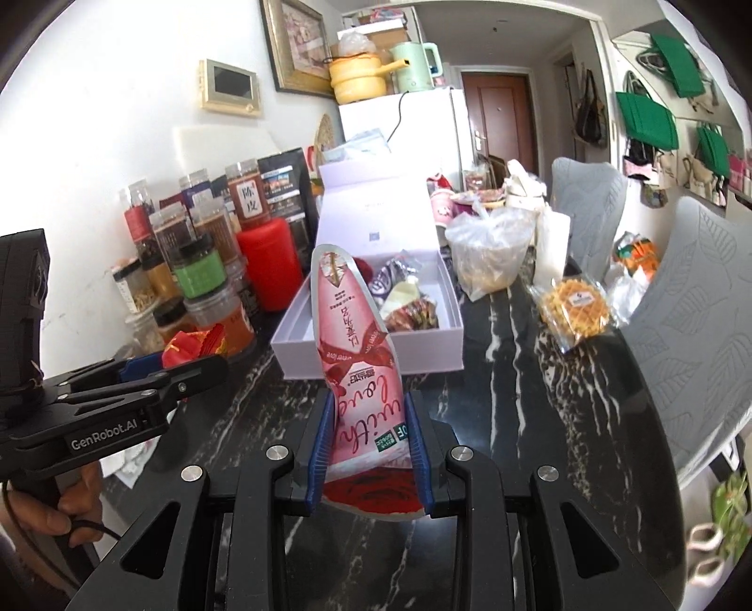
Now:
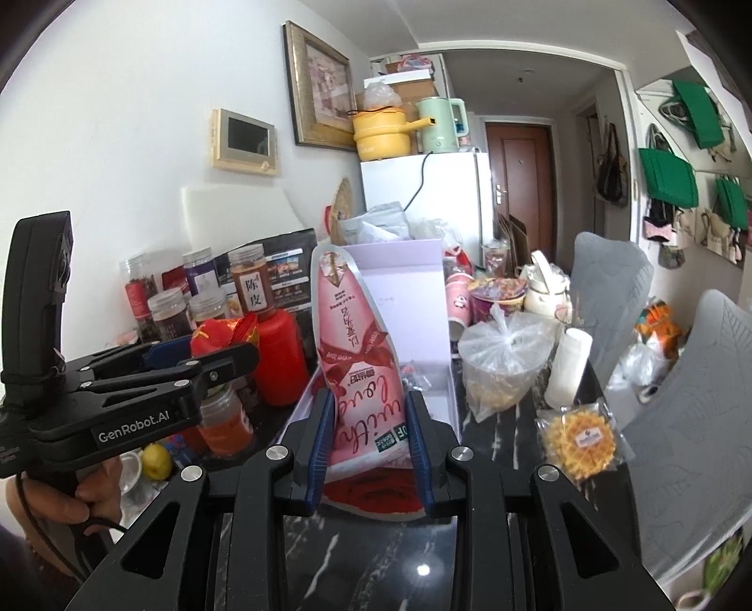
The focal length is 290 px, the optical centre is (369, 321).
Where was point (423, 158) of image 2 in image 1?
[400, 97]
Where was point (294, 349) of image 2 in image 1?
[289, 256]
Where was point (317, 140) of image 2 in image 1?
[297, 85]
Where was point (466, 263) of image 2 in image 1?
[447, 186]
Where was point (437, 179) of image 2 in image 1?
[415, 115]
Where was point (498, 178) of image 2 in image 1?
[476, 125]
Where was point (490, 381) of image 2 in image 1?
[478, 257]
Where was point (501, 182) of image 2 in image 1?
[480, 129]
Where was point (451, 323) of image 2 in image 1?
[438, 227]
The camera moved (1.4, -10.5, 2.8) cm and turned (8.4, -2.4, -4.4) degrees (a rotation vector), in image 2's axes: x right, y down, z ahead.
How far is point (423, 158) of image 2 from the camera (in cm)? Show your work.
Match in image 1: (400, 97)
Lens distortion: too large to triangulate
Estimated depth ≈ 95.7 cm
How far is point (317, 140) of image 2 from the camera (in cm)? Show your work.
Match in image 1: (297, 85)
Lens distortion: too large to triangulate
Estimated depth ≈ 82.5 cm
